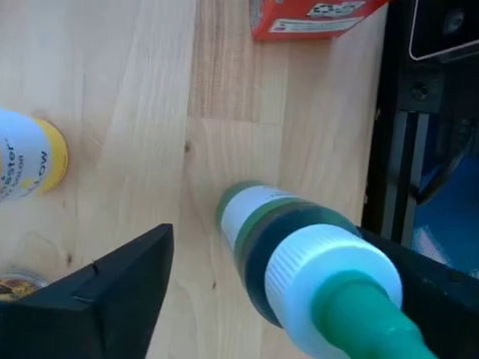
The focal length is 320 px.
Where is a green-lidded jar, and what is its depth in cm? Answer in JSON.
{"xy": [320, 279], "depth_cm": 6.7}
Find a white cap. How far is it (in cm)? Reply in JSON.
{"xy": [320, 250], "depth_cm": 6.8}
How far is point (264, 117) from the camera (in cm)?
15.8
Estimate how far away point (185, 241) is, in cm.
15.8
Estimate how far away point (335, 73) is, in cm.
16.1
